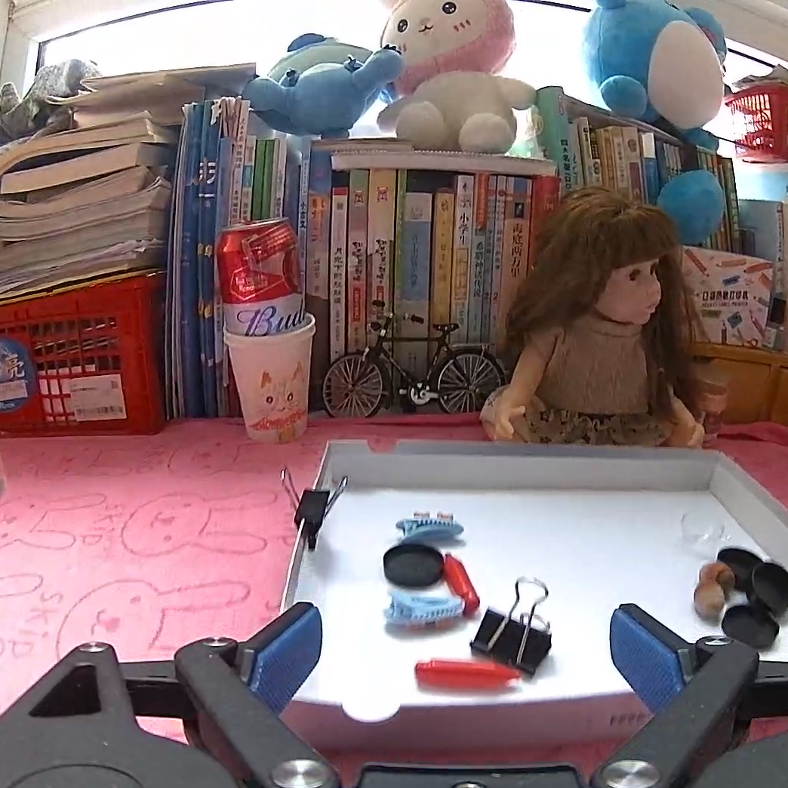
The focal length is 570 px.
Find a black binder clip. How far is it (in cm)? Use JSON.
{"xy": [520, 641], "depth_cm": 24.8}
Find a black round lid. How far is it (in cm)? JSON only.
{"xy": [411, 567], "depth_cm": 30.2}
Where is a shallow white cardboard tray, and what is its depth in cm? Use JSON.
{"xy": [592, 522], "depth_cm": 37.4}
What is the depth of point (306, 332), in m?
0.425
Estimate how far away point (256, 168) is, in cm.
42.2
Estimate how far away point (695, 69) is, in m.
0.459
